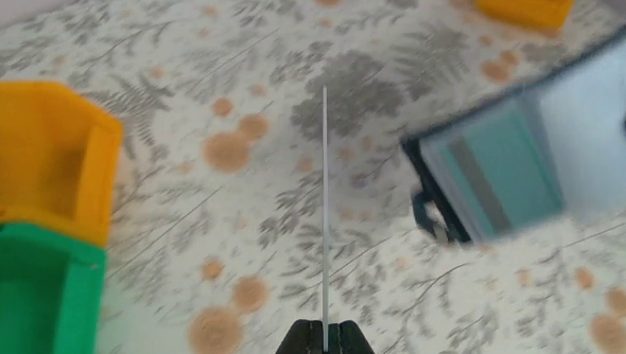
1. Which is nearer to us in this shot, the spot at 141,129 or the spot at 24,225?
The spot at 24,225
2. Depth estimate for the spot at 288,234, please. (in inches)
16.3 in
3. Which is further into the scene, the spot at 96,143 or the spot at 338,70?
The spot at 338,70
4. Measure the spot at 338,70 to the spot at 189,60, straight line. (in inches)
6.6 in
